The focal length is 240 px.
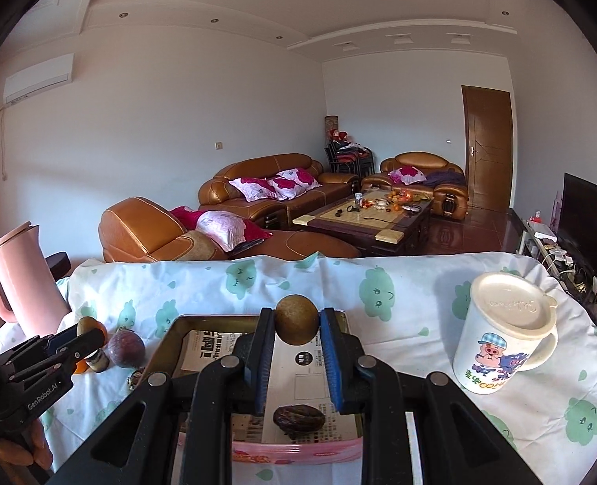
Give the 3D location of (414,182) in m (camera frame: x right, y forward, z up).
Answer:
(1.613, 3.012, 0.845)

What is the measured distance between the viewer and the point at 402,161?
11.434 feet

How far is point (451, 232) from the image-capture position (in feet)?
8.44

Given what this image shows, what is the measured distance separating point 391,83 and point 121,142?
4155mm

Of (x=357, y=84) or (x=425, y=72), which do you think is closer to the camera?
(x=425, y=72)

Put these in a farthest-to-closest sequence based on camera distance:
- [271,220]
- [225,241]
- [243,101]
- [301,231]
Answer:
[243,101] > [271,220] > [301,231] > [225,241]

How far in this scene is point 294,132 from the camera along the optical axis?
3667 millimetres

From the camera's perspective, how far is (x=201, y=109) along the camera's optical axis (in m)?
2.36

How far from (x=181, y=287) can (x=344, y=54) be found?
485.7 centimetres

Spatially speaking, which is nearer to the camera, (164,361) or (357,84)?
(164,361)

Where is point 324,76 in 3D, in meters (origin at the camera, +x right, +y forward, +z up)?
(0.517, 3.973, 3.331)

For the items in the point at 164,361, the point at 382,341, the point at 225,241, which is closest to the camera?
the point at 164,361

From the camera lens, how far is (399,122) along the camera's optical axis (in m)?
3.57

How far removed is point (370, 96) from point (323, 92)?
38.03 inches

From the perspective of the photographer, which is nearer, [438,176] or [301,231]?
[301,231]

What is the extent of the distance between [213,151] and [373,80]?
313.9 centimetres

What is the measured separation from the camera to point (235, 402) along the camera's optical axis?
2.39 inches

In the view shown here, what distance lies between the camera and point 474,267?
10.57 inches

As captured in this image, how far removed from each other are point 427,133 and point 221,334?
4.33 metres

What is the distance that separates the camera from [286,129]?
3.51m

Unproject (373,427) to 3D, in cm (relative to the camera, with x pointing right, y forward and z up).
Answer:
(2.0, 4.6, -4.7)

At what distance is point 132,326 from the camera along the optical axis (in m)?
0.29

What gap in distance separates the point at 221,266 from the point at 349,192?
3234 mm
